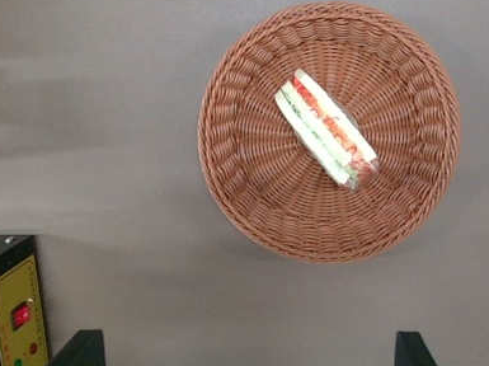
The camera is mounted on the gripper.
Question: open gripper how much for the sandwich, in centimetres?
Answer: roughly 5.4 cm

Question: What depth would a depth sensor at the camera report for the sandwich, in centimetres?
Answer: roughly 51.6 cm

